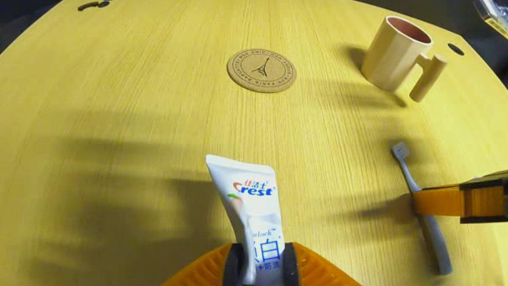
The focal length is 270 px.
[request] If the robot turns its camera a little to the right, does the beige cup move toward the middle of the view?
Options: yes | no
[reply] yes
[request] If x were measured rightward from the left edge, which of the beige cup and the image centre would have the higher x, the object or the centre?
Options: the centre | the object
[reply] the object
